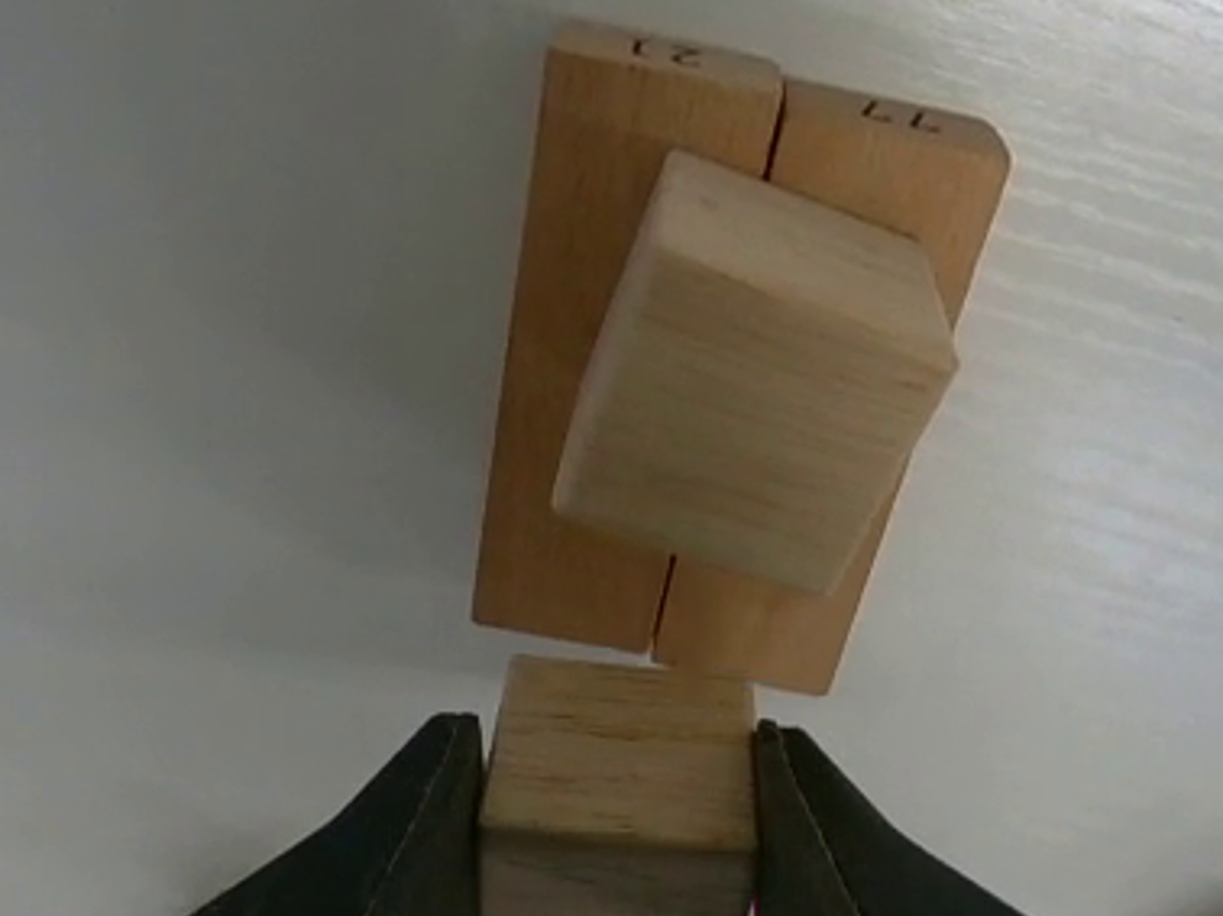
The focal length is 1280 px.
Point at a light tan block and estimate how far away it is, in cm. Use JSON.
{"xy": [774, 364], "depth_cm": 11.2}
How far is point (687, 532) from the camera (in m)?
0.122
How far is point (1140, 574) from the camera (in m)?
0.171
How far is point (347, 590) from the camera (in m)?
0.184
